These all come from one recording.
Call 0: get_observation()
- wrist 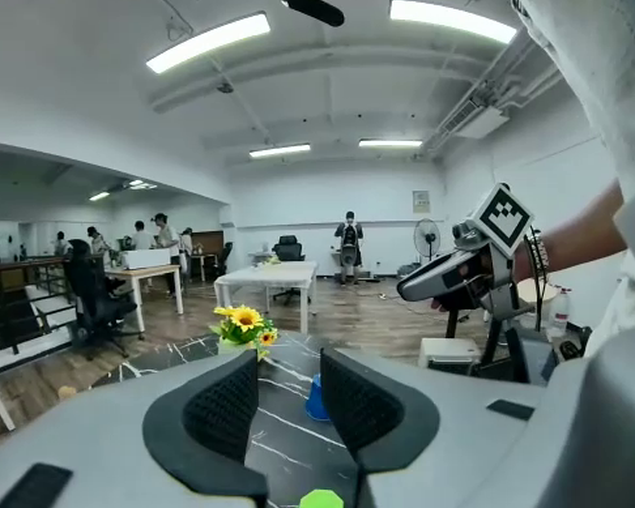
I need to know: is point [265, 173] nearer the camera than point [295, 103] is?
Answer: no
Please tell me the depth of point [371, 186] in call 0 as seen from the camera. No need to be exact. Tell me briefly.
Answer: Somewhere near 16 feet.
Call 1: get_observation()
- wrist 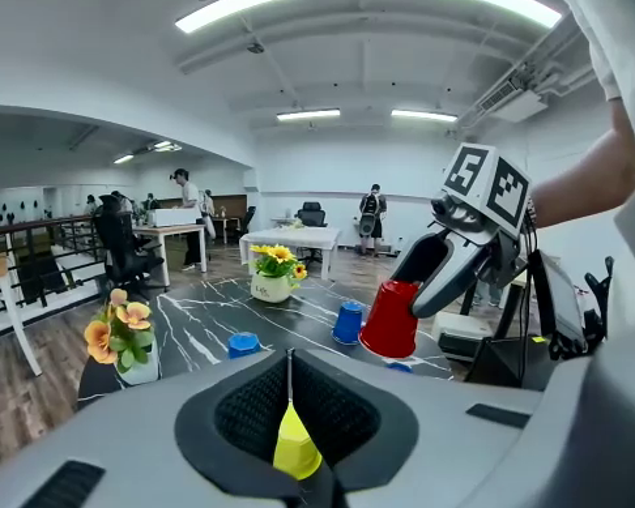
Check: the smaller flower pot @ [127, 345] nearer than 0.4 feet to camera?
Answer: no
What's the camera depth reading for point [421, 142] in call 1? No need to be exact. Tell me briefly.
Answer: The depth is 14 feet.
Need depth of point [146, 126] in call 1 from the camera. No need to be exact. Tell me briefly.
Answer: Estimated at 6 feet.
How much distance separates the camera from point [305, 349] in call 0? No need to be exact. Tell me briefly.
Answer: Its depth is about 2 feet.
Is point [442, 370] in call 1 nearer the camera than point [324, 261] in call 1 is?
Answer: yes
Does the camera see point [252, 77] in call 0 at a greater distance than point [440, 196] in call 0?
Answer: no
